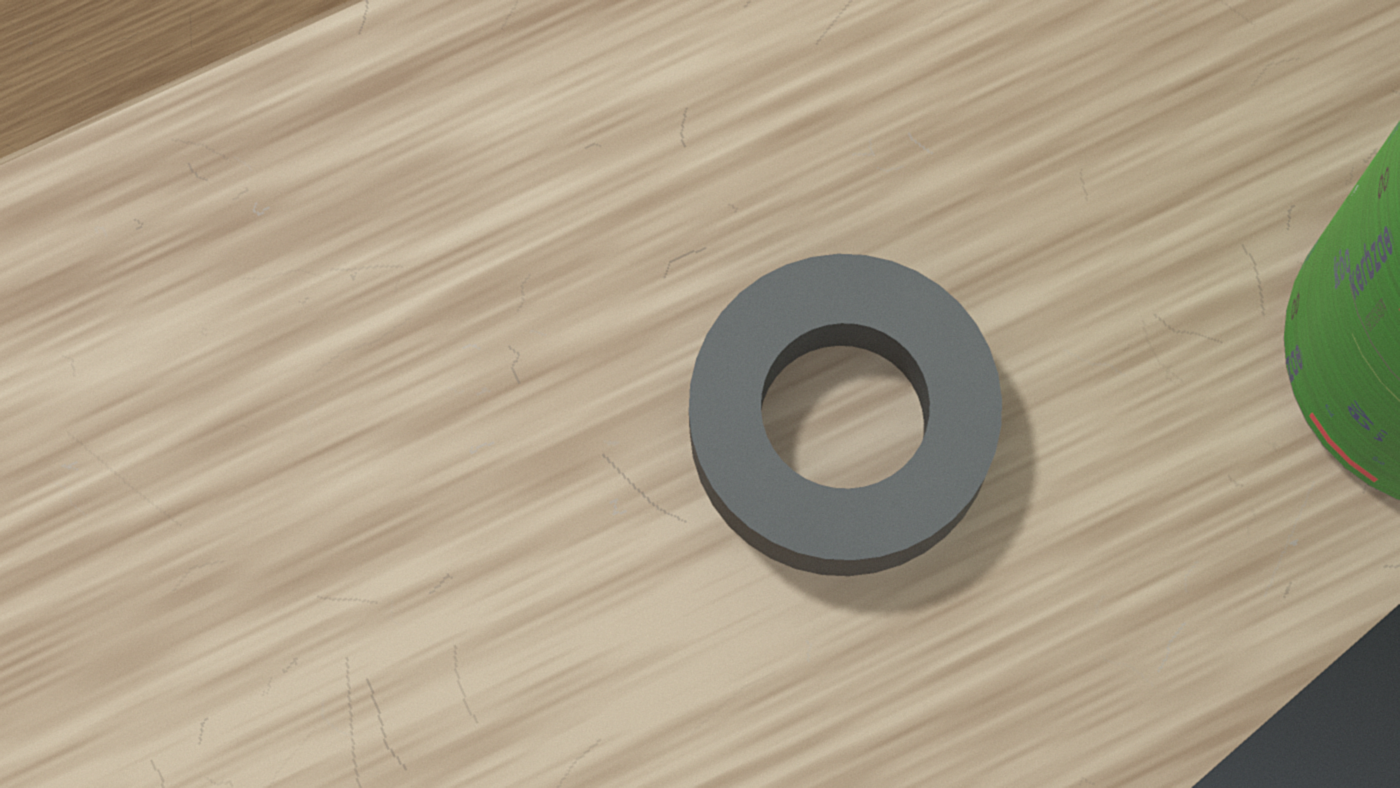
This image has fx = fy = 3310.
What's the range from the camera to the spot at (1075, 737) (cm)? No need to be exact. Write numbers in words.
Sixty-three centimetres.
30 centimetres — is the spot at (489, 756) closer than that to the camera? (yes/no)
No.
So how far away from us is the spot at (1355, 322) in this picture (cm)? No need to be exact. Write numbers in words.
Fifty-eight centimetres.
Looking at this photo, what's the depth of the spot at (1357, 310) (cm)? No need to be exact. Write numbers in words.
Fifty-eight centimetres.
